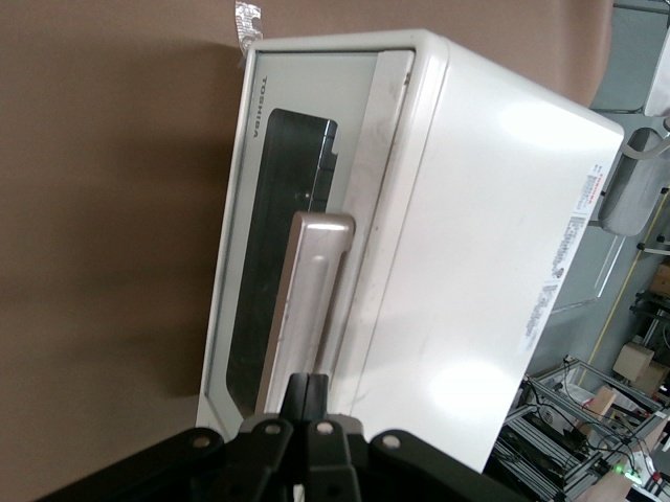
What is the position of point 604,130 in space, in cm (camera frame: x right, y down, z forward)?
(16.7, -7.7, 25.2)

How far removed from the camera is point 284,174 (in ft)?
0.813

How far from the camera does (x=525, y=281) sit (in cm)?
26.6

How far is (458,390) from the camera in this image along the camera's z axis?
10.60 inches

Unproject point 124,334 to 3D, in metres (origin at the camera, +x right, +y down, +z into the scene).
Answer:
(-0.181, 0.069, 0.336)

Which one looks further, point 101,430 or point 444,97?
point 101,430

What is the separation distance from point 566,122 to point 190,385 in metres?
0.381

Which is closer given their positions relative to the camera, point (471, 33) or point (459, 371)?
point (459, 371)

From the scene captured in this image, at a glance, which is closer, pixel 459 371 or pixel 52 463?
pixel 459 371

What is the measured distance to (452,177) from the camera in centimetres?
18.7

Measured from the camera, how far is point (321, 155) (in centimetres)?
21.3

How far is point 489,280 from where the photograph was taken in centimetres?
23.9

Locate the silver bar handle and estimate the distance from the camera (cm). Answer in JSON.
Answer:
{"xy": [310, 303], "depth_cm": 18.8}

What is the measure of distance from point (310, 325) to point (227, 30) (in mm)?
239

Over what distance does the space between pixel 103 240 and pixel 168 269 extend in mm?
55

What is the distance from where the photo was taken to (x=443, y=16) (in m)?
0.412

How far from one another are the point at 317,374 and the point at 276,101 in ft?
0.600

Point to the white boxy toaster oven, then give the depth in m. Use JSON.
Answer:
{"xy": [471, 241], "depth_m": 0.214}

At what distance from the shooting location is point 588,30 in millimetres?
529
